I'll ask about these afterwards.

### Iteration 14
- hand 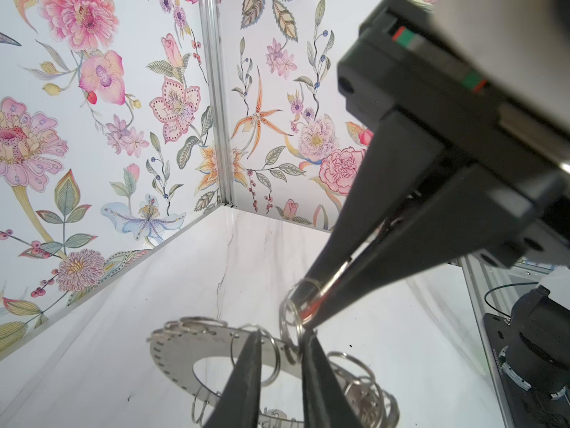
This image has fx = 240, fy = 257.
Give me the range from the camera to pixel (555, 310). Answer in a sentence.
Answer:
The photo places pixel (555, 310) at a depth of 0.31 m.
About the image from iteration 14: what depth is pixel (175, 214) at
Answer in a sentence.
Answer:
Pixel (175, 214) sits 0.73 m from the camera.

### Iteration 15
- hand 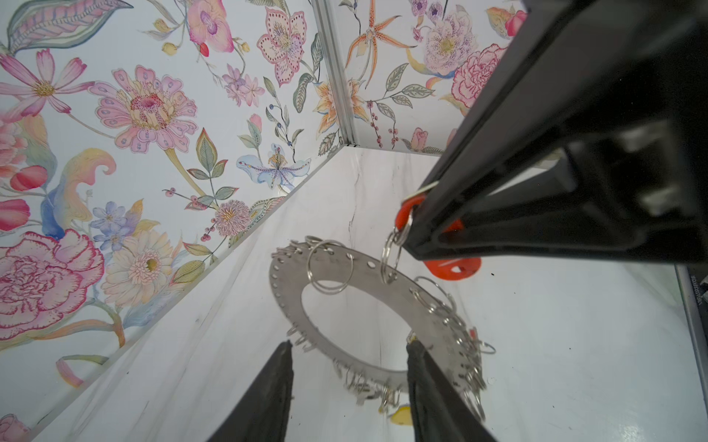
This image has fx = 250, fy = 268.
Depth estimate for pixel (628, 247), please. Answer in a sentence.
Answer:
The photo places pixel (628, 247) at a depth of 0.07 m.
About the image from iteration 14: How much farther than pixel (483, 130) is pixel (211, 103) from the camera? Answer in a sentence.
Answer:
Compared with pixel (483, 130), pixel (211, 103) is farther from the lens by 0.69 m.
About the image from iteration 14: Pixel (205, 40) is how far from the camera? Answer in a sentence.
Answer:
The scene depth at pixel (205, 40) is 0.68 m.
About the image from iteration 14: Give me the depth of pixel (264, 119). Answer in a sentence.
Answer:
The estimated depth of pixel (264, 119) from the camera is 0.73 m.
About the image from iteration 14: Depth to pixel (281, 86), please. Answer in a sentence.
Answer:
The scene depth at pixel (281, 86) is 0.67 m.
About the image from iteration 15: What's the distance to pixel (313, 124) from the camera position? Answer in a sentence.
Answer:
Pixel (313, 124) has a depth from the camera of 0.77 m.
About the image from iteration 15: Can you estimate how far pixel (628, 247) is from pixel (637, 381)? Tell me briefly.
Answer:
Straight-line distance, pixel (637, 381) to pixel (628, 247): 0.35 m.
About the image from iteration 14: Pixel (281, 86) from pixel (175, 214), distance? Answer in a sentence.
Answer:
A string stretched from pixel (281, 86) to pixel (175, 214) would measure 0.47 m.
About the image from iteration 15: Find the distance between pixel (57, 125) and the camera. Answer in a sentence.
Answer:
Along the camera's viewing axis, pixel (57, 125) is 0.37 m out.
